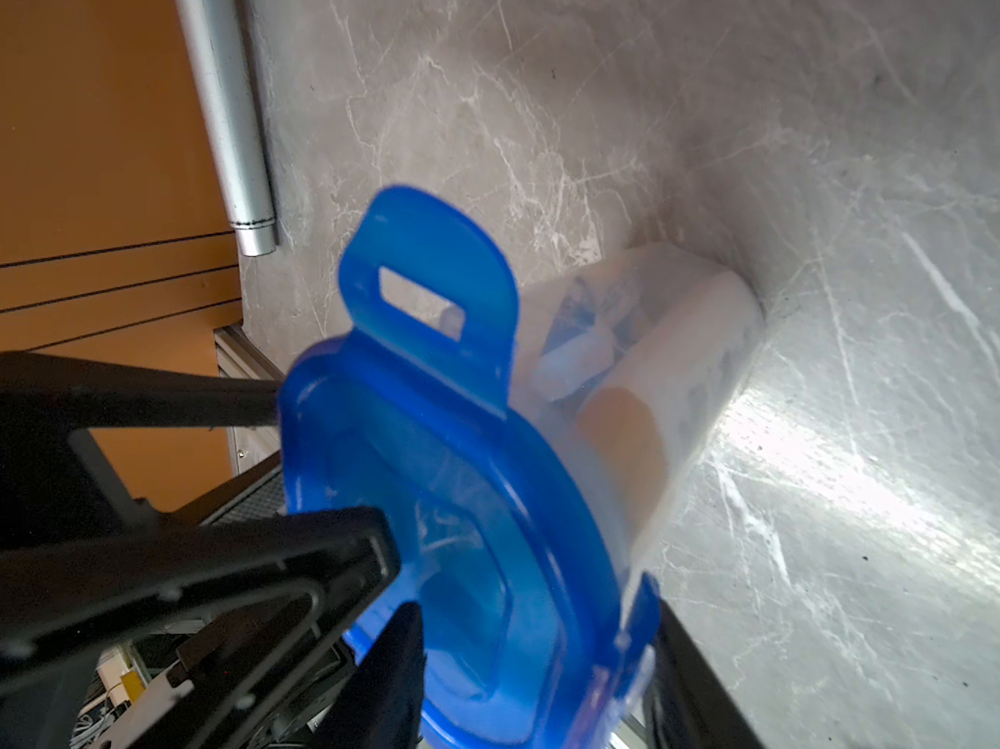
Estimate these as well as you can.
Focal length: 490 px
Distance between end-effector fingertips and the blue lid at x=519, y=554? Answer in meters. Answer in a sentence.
The gap between the jaw tips and the blue lid at x=519, y=554 is about 0.031 m.
